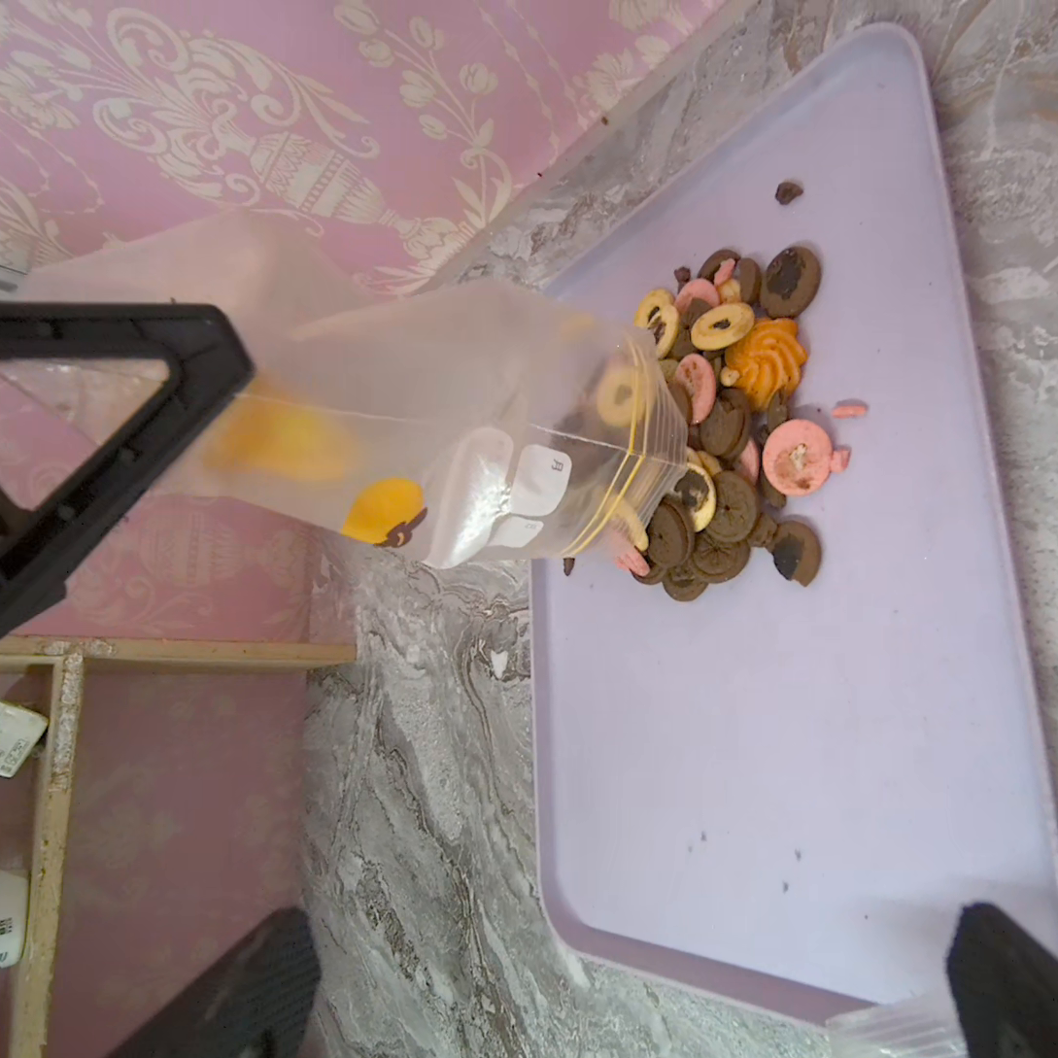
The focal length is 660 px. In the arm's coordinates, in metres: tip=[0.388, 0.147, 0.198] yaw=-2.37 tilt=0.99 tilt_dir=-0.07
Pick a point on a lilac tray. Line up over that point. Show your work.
Lilac tray: at (794, 779)
Going straight down, the gripper lands at: (1015, 820)
Error right in the image: about -0.084 m
Error up in the image: about 0.008 m
Image right, in the arm's axes = (cos(yaw), sin(yaw)) = (cos(-2.37), sin(-2.37)) = (-0.717, -0.697)
Image up, in the arm's axes = (-sin(yaw), cos(yaw)) = (0.697, -0.717)
Move = error right * image right + error up * image up = -0.084 * (-0.717, -0.697) + 0.008 * (0.697, -0.717) = (0.066, 0.053) m
Target = tip + move = (0.388, 0.147) + (0.066, 0.053) = (0.454, 0.200) m
Length of the move = sqrt(0.066^2 + 0.053^2) = 0.085 m
Lined up already (within 0.02 m)? 0.085 >= 0.02, so no
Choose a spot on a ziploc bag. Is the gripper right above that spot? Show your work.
Ziploc bag: at (458, 423)
Going straight down, the gripper lands at: (1015, 820)
Error right in the image: about -0.095 m
Error up in the image: about 0.112 m
Image right, in the arm's axes = (cos(yaw), sin(yaw)) = (cos(-2.37), sin(-2.37)) = (-0.717, -0.697)
Image up, in the arm's axes = (-sin(yaw), cos(yaw)) = (0.697, -0.717)
Move = error right * image right + error up * image up = -0.095 * (-0.717, -0.697) + 0.112 * (0.697, -0.717) = (0.146, -0.014) m
Target = tip + move = (0.388, 0.147) + (0.146, -0.014) = (0.534, 0.133) m
Length of the move = sqrt(0.146^2 + (-0.014)^2) = 0.147 m
Lined up (within 0.02 m)? 0.147 >= 0.02, so no
